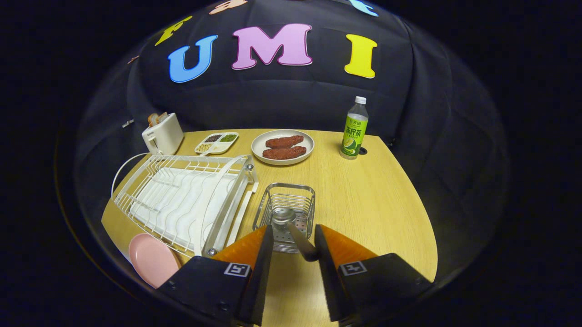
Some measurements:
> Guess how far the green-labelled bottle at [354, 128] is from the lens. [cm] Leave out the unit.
37.0
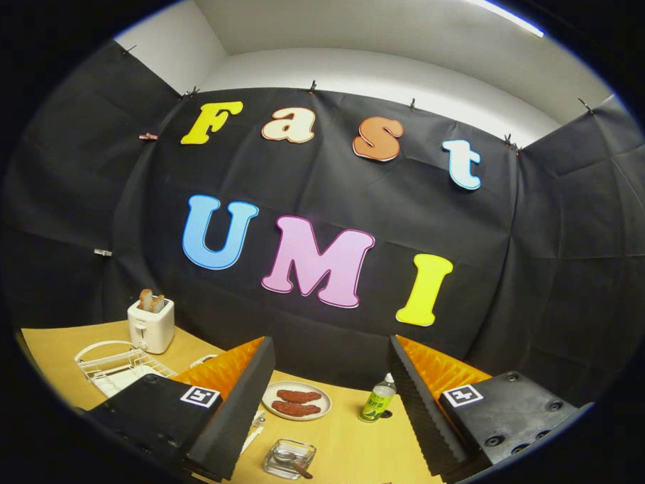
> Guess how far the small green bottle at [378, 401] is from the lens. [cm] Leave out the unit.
42.6
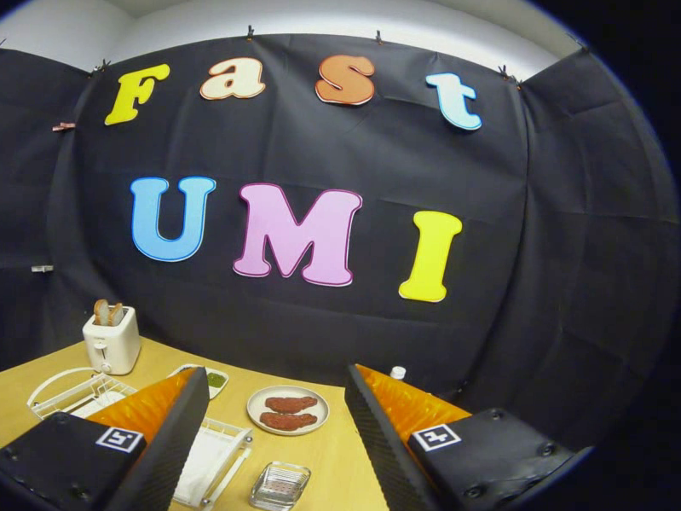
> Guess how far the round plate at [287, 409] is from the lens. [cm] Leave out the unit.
56.3
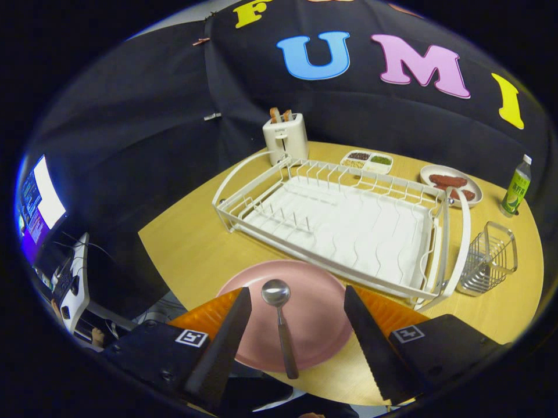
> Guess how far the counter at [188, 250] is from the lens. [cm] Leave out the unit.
38.0
